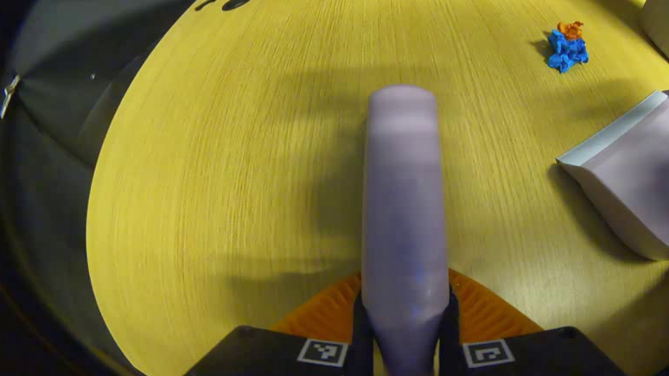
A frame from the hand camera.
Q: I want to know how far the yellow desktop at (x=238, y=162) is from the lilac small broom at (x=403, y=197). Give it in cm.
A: 14.2
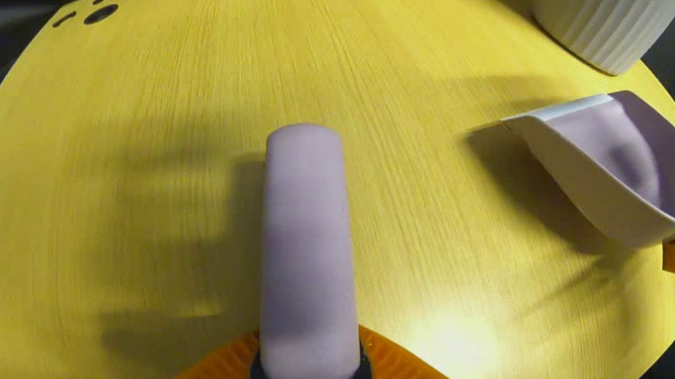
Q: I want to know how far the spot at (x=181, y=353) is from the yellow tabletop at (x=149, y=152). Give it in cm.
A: 14.8
